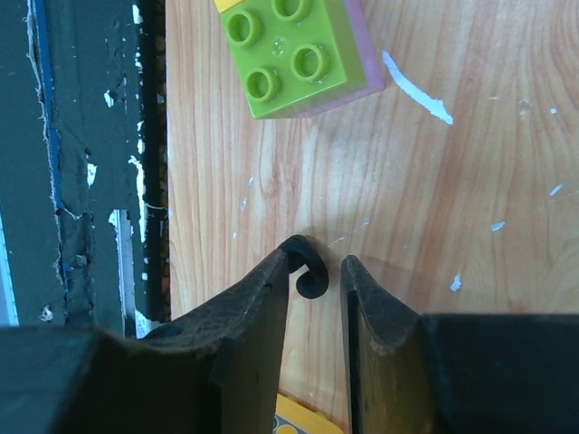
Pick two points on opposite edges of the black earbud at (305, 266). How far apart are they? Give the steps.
True span ≈ 2.8 cm
Endpoints: (291, 236), (320, 296)
Apparent span = sqrt((320 - 291)^2 + (296 - 236)^2) = 67 px
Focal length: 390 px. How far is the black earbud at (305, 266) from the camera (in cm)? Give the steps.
Distance = focal length * true span / apparent span = 390 * 2.8 / 67 = 16.3 cm
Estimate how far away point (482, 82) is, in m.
0.124
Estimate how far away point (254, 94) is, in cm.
11.0
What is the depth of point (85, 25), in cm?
18.2
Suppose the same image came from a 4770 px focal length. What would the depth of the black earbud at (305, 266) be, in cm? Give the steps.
Distance = focal length * true span / apparent span = 4770 * 2.8 / 67 = 199.3 cm
